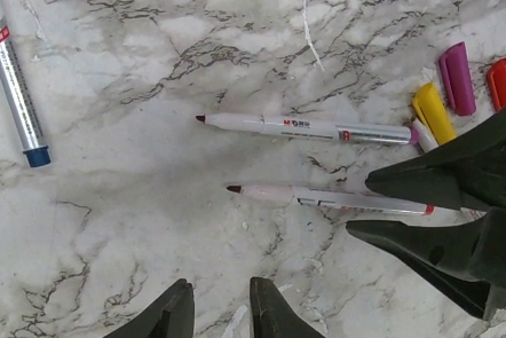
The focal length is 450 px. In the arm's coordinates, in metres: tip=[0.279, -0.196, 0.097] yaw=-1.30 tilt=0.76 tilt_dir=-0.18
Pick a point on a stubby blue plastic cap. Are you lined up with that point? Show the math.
Stubby blue plastic cap: pixel (38, 157)
Spot straight below the gripper: (163, 237)
Gap right in the picture ≈ -0.054 m
Gap up in the picture ≈ 0.041 m
Picture right, in the arm's axes = (cos(yaw), sin(yaw)) = (cos(-1.30), sin(-1.30)) = (0.267, -0.964)
Picture up, in the arm's axes = (-sin(yaw), cos(yaw)) = (0.964, 0.267)
Move = gap right × picture right + gap up × picture up = -0.054 × (0.267, -0.964) + 0.041 × (0.964, 0.267) = (0.025, 0.063) m
New position = tip + move = (0.279, -0.196) + (0.025, 0.063) = (0.304, -0.133) m
Distance to move = √(0.025² + 0.063²) = 0.068 m
Lined up (within 0.02 m)? 0.068 ≥ 0.02, so no
